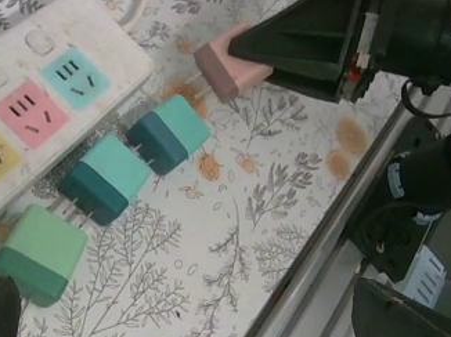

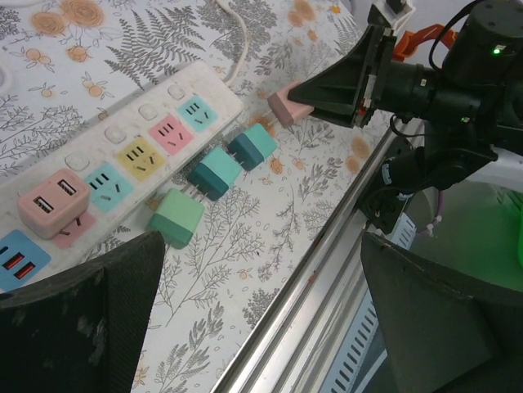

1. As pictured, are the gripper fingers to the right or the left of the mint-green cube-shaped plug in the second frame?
Right.
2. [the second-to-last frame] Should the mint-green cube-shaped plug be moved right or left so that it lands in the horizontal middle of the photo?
Right.
